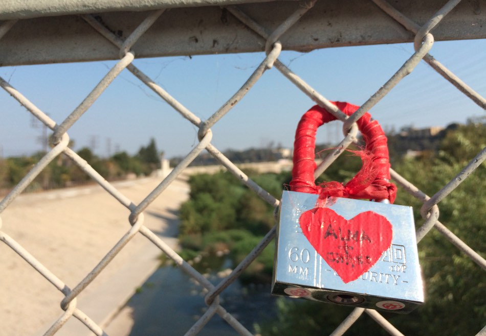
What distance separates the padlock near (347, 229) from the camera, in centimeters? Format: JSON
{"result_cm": 27.6}
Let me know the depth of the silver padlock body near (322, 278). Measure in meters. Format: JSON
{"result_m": 0.268}
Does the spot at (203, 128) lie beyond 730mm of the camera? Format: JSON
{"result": false}
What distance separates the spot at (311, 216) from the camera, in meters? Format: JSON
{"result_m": 0.276}
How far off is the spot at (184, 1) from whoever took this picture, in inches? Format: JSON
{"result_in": 11.0}
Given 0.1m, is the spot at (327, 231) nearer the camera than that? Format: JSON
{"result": false}
